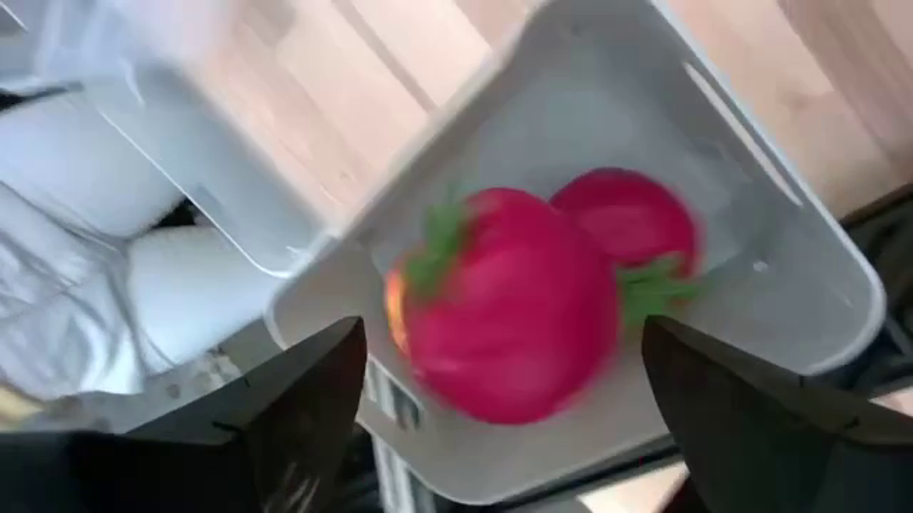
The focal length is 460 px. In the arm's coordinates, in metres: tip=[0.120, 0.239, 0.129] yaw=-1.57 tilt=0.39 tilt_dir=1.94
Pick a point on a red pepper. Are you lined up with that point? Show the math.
Red pepper: pixel (498, 308)
Going straight down, the gripper lands at: (576, 198)
Gap right in the picture ≈ -0.012 m
Gap up in the picture ≈ -0.015 m
Picture right, in the arm's axes = (cos(yaw), sin(yaw)) = (cos(-1.57), sin(-1.57)) = (0.001, -1.000)
Picture up, in the arm's axes = (-sin(yaw), cos(yaw)) = (1.000, 0.001)
Move = gap right × picture right + gap up × picture up = -0.012 × (0.001, -1.000) + (-0.015) × (1.000, 0.001) = (-0.015, 0.012) m
Target = tip + move = (0.120, 0.239) + (-0.015, 0.012) = (0.105, 0.251) m
Length of the move = √((-0.015)² + 0.012²) = 0.019 m
Lined up (within 0.02 m)? 0.019 < 0.02, so yes
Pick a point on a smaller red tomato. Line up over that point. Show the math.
Smaller red tomato: pixel (626, 221)
Going straight down, the gripper lands at: (576, 198)
Gap right in the picture ≈ 0.022 m
Gap up in the picture ≈ -0.004 m
Picture right, in the arm's axes = (cos(yaw), sin(yaw)) = (cos(-1.57), sin(-1.57)) = (0.001, -1.000)
Picture up, in the arm's axes = (-sin(yaw), cos(yaw)) = (1.000, 0.001)
Move = gap right × picture right + gap up × picture up = 0.022 × (0.001, -1.000) + (-0.004) × (1.000, 0.001) = (-0.004, -0.022) m
Target = tip + move = (0.120, 0.239) + (-0.004, -0.022) = (0.116, 0.217) m
Length of the move = √((-0.004)² + (-0.022)²) = 0.022 m
Already lined up (within 0.02 m)? 0.022 ≥ 0.02, so no
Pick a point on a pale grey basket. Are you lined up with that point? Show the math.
Pale grey basket: pixel (799, 244)
Going straight down, the gripper lands at: (576, 198)
Gap right in the picture ≈ 0.084 m
Gap up in the picture ≈ -0.007 m
Picture right, in the arm's axes = (cos(yaw), sin(yaw)) = (cos(-1.57), sin(-1.57)) = (0.001, -1.000)
Picture up, in the arm's axes = (-sin(yaw), cos(yaw)) = (1.000, 0.001)
Move = gap right × picture right + gap up × picture up = 0.084 × (0.001, -1.000) + (-0.007) × (1.000, 0.001) = (-0.007, -0.084) m
Target = tip + move = (0.120, 0.239) + (-0.007, -0.084) = (0.113, 0.155) m
Length of the move = √((-0.007)² + (-0.084)²) = 0.084 m
Lined up (within 0.02 m)? 0.084 ≥ 0.02, so no
